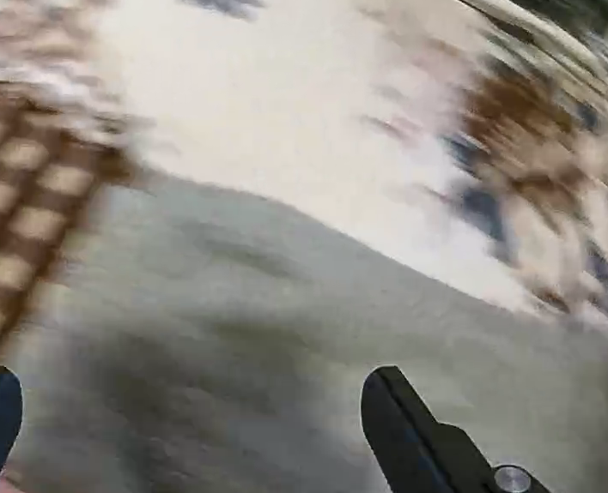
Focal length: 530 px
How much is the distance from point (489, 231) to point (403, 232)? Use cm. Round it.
roughly 8 centimeters

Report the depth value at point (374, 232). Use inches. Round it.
roughly 13 inches

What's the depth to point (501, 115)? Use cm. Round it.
roughly 42 centimeters

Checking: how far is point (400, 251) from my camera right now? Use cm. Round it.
roughly 33 centimeters

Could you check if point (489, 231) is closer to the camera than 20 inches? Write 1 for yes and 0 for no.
1

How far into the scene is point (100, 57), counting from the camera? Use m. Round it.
roughly 0.29 meters

